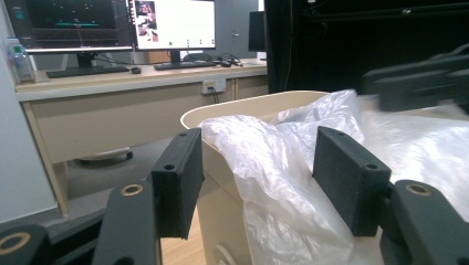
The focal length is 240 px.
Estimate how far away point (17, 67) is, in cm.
109.7
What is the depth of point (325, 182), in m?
0.094
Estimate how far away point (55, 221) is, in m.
1.299
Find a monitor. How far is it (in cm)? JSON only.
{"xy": [173, 23], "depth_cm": 167.7}
